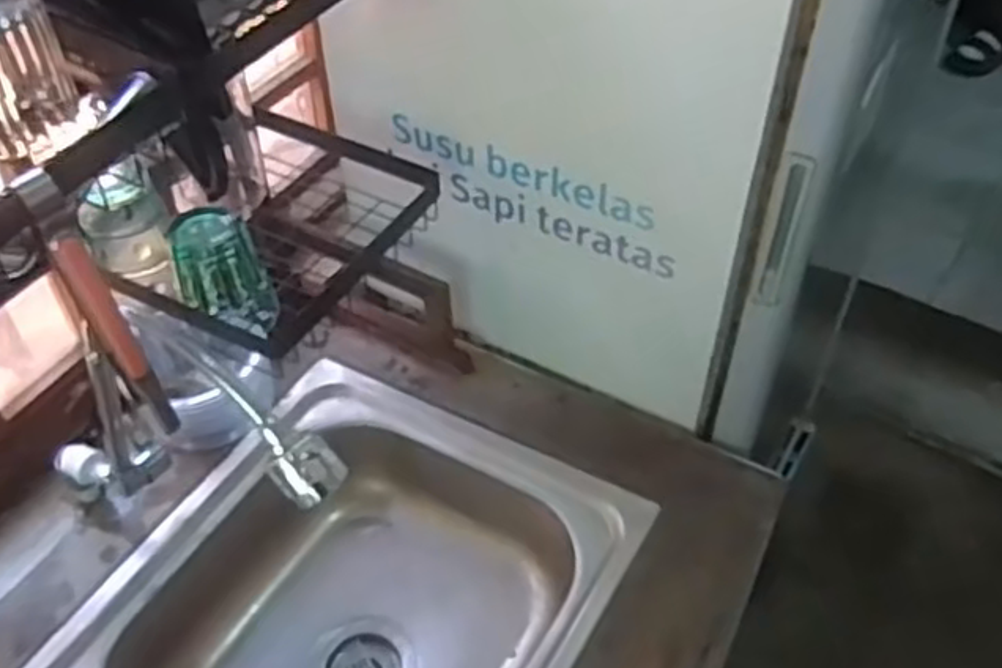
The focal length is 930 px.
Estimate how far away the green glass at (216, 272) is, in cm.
79.6
